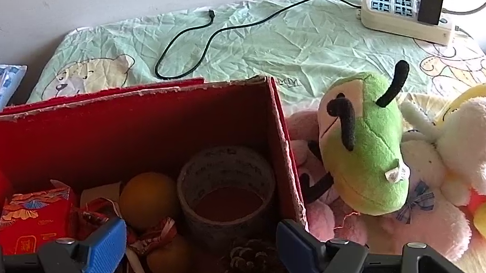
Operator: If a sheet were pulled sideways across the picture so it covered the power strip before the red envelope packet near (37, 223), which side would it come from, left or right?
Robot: right
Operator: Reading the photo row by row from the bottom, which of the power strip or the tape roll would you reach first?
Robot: the tape roll
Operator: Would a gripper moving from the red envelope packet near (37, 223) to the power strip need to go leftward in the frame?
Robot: no
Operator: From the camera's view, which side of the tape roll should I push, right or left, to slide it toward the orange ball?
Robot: right
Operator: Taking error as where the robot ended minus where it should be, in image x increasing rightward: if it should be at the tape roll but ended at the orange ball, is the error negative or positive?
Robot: negative
